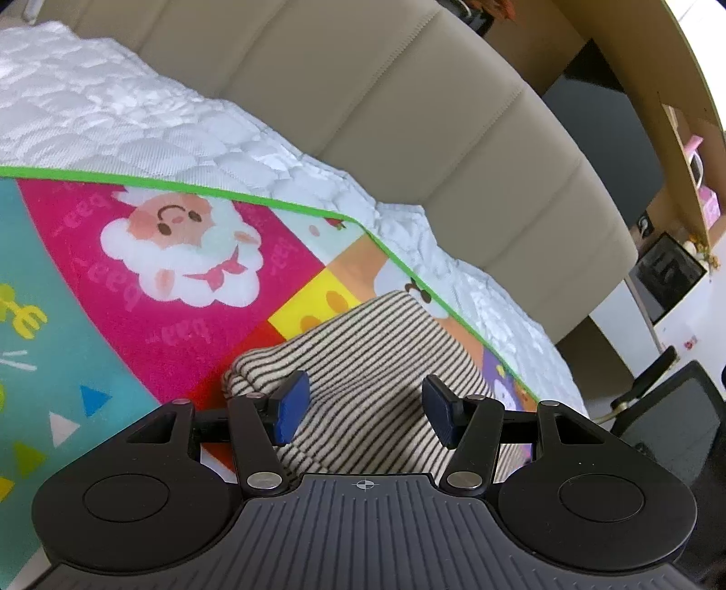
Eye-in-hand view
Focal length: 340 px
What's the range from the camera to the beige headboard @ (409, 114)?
44.4 centimeters from the camera.
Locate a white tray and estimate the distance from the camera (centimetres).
I'd need a view that shows the white tray, and this one doesn't.
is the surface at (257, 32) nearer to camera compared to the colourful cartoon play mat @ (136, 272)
No.
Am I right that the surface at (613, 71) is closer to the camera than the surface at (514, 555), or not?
No.
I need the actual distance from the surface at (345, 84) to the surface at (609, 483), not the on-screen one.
That's roughly 50.6 centimeters.
